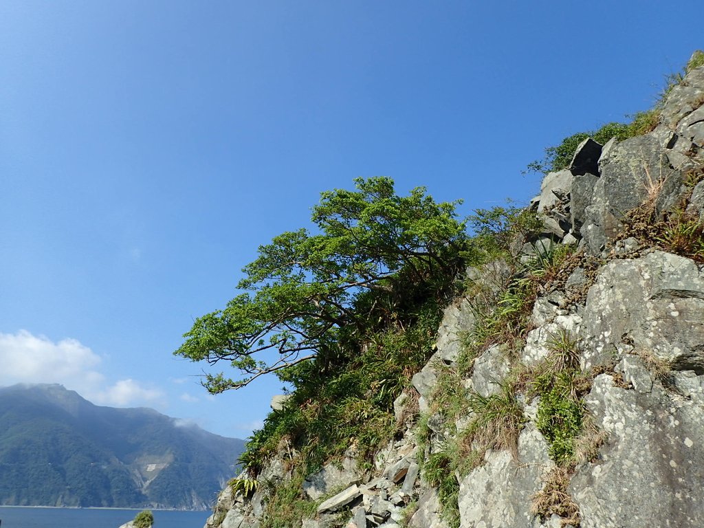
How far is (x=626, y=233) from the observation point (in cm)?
685

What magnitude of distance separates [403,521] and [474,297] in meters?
5.12

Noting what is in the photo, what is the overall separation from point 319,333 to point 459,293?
5118 mm

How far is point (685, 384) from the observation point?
203 inches

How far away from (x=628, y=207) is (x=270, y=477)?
473 inches

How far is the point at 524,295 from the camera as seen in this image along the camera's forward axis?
8406 millimetres

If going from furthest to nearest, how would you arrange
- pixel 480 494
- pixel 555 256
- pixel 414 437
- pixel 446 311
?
pixel 446 311
pixel 414 437
pixel 555 256
pixel 480 494

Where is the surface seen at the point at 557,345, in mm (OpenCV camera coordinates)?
(3290, 1302, 6766)

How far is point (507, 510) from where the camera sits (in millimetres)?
5977

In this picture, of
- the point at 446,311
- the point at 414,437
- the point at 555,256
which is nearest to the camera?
the point at 555,256

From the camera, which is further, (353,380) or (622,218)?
(353,380)

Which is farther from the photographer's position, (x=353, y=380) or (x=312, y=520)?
(x=353, y=380)

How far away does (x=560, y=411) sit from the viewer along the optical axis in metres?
6.07

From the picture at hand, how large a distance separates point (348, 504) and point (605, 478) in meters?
6.29

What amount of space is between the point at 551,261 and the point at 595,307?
1.97 m

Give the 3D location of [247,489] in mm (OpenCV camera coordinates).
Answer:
(-3374, 7267, 13625)

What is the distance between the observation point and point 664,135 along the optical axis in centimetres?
748

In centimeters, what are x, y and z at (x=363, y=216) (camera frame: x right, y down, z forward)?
(35, -147, 1307)

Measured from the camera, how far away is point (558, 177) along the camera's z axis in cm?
995

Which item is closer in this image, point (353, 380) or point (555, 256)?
point (555, 256)

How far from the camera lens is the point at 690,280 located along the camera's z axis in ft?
18.3

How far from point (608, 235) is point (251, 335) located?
395 inches

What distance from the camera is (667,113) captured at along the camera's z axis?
8.61 metres
